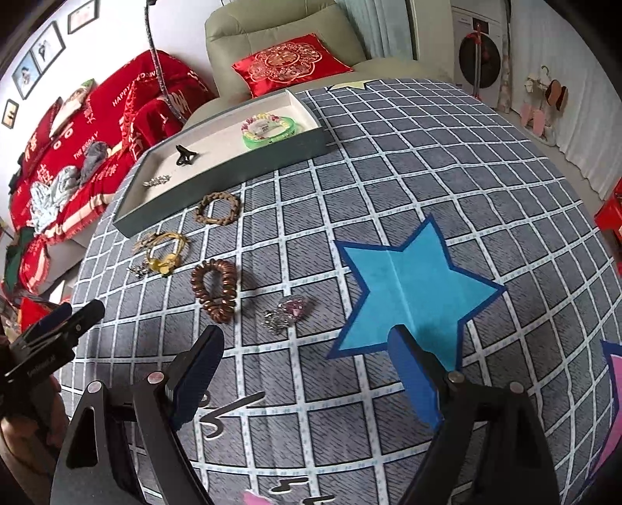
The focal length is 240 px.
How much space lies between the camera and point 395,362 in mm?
100

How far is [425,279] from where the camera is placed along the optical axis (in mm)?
150

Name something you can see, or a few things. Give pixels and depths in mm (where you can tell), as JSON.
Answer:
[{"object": "braided tan tie", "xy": [219, 209]}, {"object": "shallow grey-blue tray", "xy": [218, 187], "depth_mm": 249}, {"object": "yellow tie", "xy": [165, 255]}, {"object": "brown coil tie", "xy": [215, 289]}, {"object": "pink-stone brooch", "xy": [286, 313], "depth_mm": 151}, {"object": "green bangle", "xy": [272, 132]}]

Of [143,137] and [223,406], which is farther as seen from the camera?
[143,137]

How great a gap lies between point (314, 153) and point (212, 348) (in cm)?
22.5

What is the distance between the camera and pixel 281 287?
0.17 m

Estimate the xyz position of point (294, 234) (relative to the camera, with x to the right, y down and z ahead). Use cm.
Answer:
(-0.8, -2.6, 19.6)

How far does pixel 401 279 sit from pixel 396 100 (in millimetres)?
335

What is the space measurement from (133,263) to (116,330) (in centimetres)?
8.5

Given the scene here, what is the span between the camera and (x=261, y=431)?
12.1 centimetres

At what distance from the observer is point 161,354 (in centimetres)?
16.4

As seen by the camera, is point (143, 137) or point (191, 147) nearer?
point (191, 147)

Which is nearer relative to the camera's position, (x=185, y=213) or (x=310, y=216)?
(x=310, y=216)

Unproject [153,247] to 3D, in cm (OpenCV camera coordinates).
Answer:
(-17.4, -2.1, 23.7)

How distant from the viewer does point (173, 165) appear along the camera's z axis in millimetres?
339

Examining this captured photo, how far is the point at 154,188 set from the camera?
0.31 m

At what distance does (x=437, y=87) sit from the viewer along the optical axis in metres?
0.33

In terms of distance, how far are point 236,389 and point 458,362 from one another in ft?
0.47
